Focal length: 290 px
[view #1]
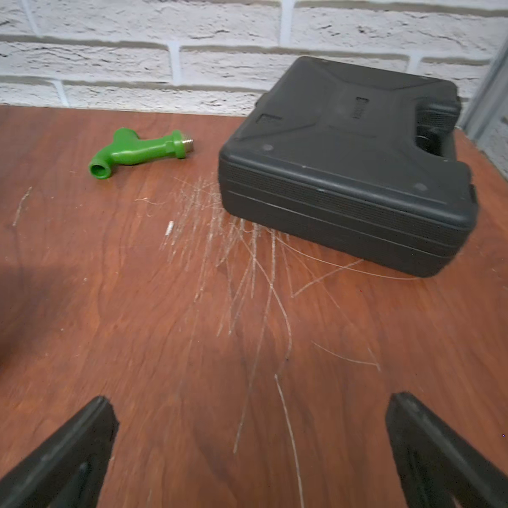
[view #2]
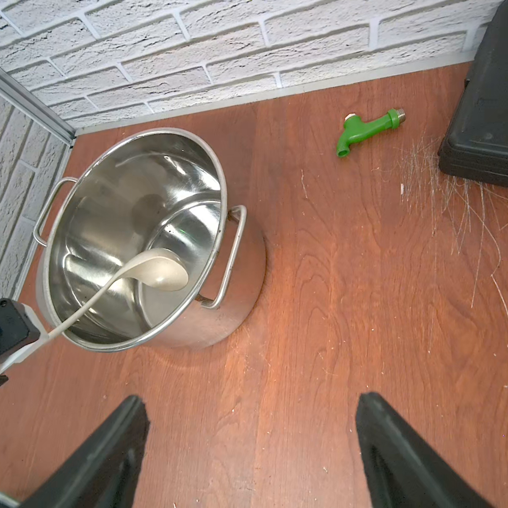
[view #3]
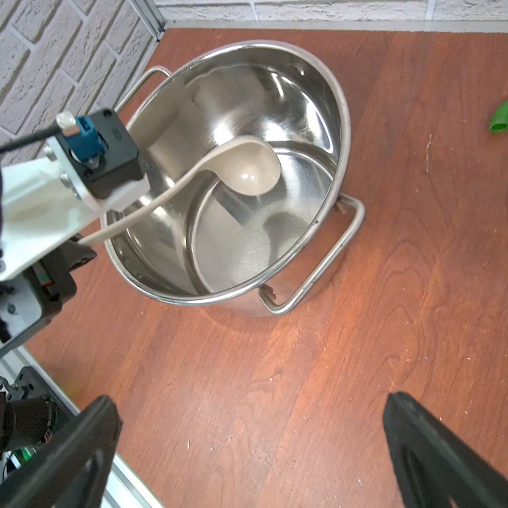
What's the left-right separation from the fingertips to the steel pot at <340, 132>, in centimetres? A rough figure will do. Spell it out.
right: seven centimetres

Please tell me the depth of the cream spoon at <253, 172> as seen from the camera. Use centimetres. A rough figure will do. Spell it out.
thirty-six centimetres

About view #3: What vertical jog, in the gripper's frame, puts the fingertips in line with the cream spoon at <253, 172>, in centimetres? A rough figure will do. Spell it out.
up: one centimetre

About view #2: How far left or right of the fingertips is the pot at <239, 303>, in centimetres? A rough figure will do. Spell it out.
left: two centimetres

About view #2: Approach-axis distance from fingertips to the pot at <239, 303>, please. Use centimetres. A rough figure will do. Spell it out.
twenty-five centimetres

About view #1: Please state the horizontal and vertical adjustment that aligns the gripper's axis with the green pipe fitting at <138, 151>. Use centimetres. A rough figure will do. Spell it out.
left: twelve centimetres and up: four centimetres

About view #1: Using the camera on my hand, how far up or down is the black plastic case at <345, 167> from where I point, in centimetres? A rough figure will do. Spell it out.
up: five centimetres

